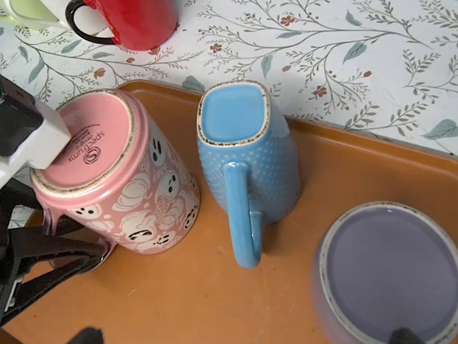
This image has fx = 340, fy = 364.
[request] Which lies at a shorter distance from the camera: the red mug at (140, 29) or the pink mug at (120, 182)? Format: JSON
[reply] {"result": "pink mug"}
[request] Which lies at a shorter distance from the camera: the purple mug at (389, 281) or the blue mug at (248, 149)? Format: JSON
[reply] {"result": "purple mug"}
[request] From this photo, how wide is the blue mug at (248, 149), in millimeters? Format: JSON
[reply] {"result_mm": 69}
